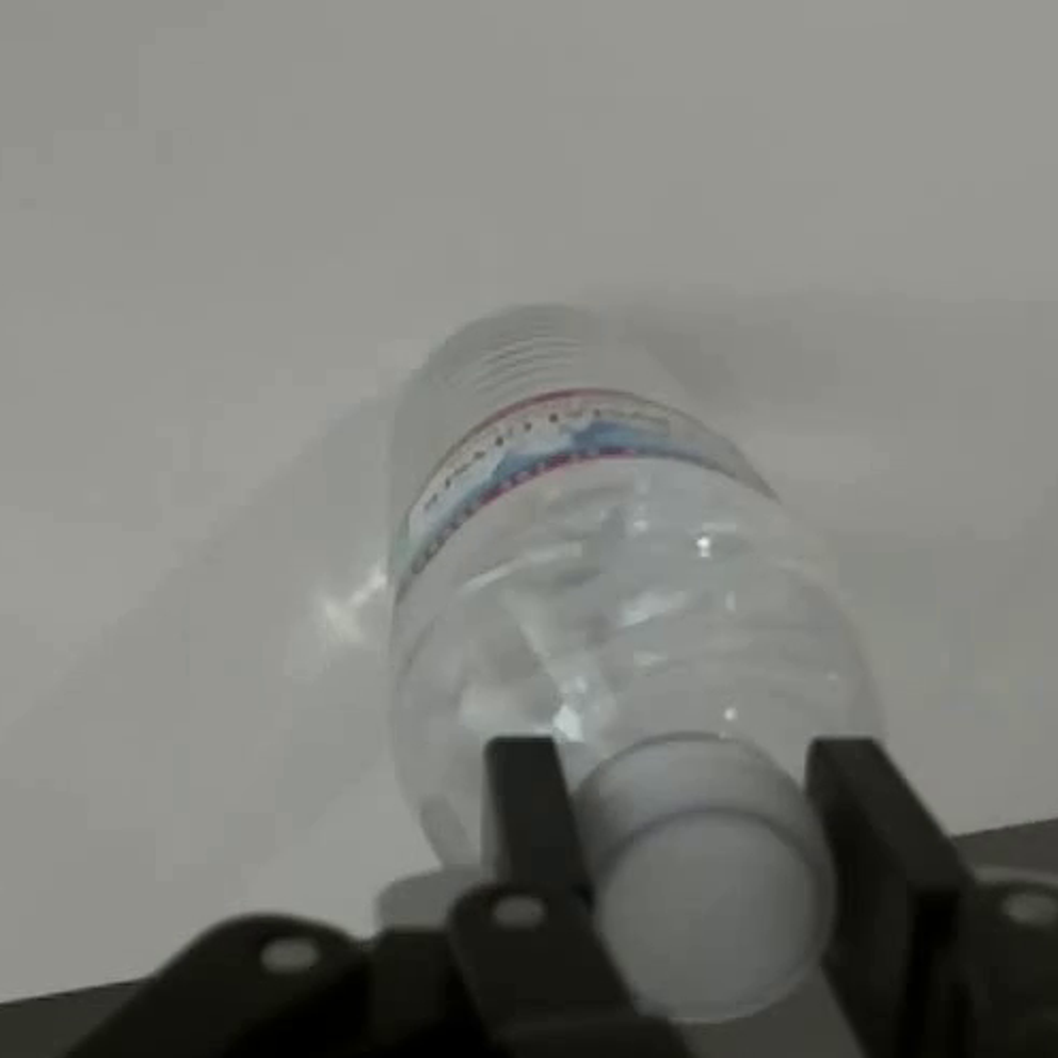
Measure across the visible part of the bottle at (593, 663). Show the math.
Actual span ≈ 6.1 cm
Endpoints: (392, 667), (861, 660)
Apparent span = √((861 - 392)² + (667 - 660)²) = 469 px
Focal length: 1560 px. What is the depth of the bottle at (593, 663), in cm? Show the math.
Distance = focal length × actual span / apparent span = 1560 × 6.1 / 469 = 20.3 cm
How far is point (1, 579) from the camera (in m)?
0.379
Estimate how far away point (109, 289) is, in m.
0.352
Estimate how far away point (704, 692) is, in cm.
18.5
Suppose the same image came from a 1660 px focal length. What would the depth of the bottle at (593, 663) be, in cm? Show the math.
Distance = focal length × actual span / apparent span = 1660 × 6.1 / 469 = 21.6 cm
